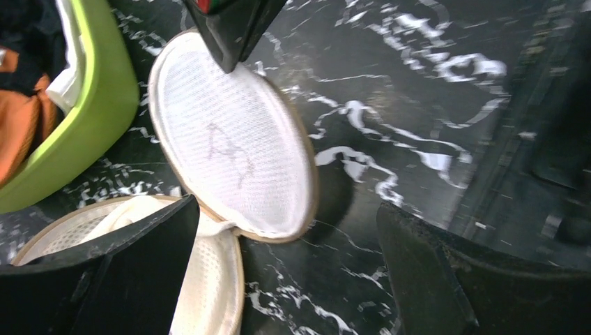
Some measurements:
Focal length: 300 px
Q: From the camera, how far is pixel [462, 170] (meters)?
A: 0.221 meters.
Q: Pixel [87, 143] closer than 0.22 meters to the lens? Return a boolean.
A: False
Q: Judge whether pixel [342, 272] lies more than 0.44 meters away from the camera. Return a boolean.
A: False
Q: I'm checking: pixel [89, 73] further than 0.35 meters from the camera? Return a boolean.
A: False
